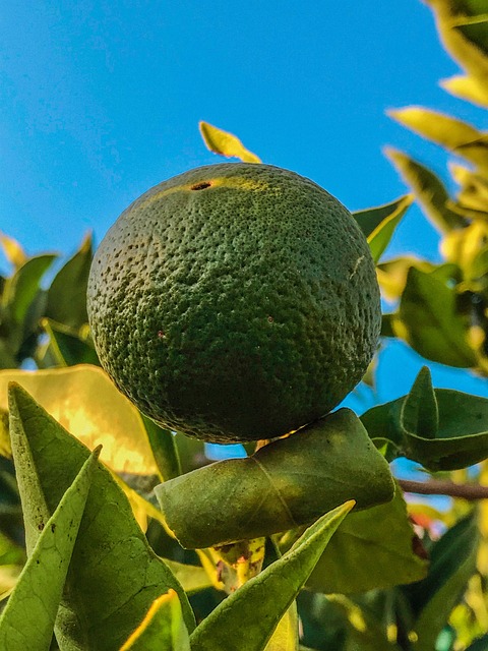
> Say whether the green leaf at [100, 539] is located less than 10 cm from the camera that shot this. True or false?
false
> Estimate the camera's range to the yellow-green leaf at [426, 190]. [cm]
43.2 cm
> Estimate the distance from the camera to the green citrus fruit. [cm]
22.3 cm
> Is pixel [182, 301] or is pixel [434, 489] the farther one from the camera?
pixel [434, 489]
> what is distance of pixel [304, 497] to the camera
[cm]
22.4 cm
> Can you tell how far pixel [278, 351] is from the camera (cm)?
22.4 cm
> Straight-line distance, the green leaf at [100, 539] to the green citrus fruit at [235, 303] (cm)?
5.6 cm
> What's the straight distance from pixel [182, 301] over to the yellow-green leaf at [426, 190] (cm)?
22.9 cm
